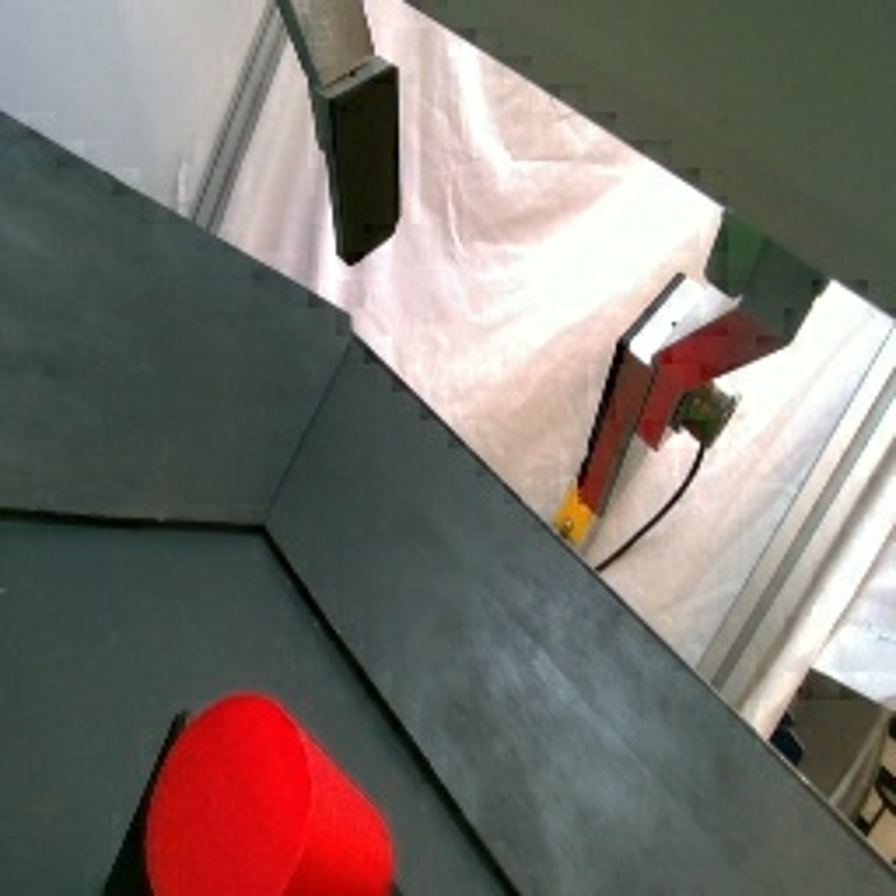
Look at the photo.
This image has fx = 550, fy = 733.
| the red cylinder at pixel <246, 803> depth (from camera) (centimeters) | 16.0 |
